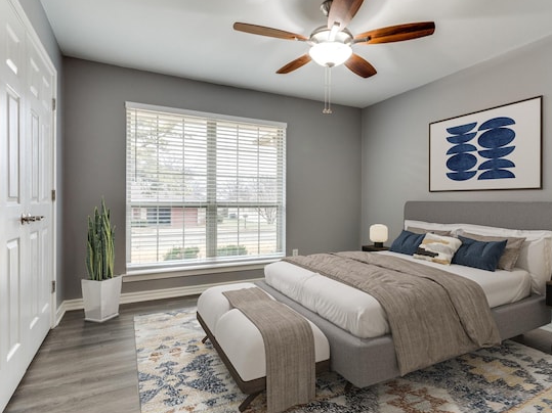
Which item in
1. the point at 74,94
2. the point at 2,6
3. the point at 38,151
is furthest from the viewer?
the point at 74,94

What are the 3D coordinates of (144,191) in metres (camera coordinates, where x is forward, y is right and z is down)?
(3.99, -1.53, -0.18)

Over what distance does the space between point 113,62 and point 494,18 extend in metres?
3.77

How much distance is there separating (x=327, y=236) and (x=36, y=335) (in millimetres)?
3624

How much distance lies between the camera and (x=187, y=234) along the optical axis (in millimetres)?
4224

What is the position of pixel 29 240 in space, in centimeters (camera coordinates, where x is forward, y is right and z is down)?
(236, -168, 23)

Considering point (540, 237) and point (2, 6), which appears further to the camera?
point (540, 237)

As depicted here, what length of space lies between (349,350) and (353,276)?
0.68 metres

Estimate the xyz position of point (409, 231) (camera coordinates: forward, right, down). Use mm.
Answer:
(3825, 1582, 297)

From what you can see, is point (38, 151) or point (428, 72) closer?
point (38, 151)

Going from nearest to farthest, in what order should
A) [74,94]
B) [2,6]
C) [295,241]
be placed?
[2,6] < [74,94] < [295,241]

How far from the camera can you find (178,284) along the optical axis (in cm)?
412

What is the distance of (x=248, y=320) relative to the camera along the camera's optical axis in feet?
6.69

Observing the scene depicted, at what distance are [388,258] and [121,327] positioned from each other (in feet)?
8.43

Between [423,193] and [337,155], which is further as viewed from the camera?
[337,155]

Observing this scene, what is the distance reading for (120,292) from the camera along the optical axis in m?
3.58

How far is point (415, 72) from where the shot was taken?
3749 millimetres

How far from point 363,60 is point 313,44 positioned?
478mm

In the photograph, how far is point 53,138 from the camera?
10.3ft

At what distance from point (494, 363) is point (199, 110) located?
13.0 ft

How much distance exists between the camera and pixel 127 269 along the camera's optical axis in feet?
12.8

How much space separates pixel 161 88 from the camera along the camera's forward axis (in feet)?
13.2

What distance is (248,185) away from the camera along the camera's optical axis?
4.57 m
